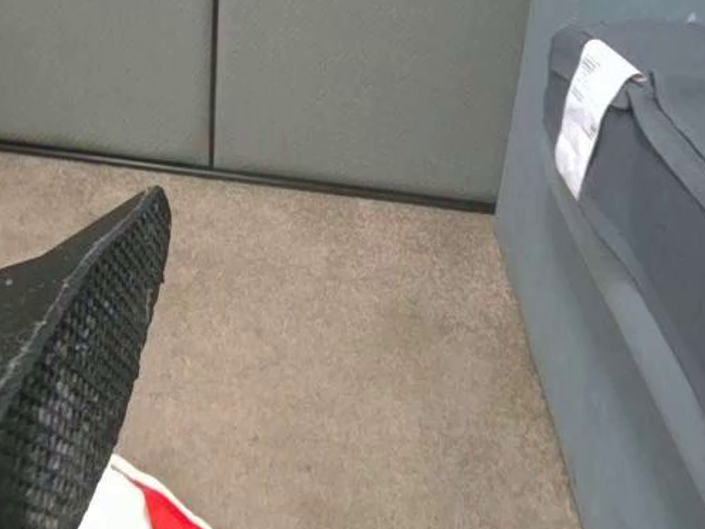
Prompt: What is the distance between the camera and point (159,403)? Use mm.
Response: Looks like 712 mm.

Prompt: Compute the norm of the vector from point (159,403) to point (100,34). Use mm.
Response: approx 442 mm

Prompt: Distance of point (433,284) relative to point (668,295)? Use mm.
Response: About 501 mm.

Prompt: Could you check if point (433,284) is closer to the camera than 2000 mm? Write 1 for yes and 0 for no.
Response: 1

Prompt: Tell which is farther away: point (100,34) or point (353,465).
Response: Point (100,34), I'd say.

Prompt: Can you tell how far point (258,413) is from the camera? Use mm.
Response: It's about 720 mm away.

Prompt: Based on this photo, what's the distance between point (363,64) and point (353,465)? Use mm.
Response: It comes to 451 mm.

Prompt: Could you estimate how far point (668,295) is from the camera? Use mm.
Response: Depth: 418 mm.

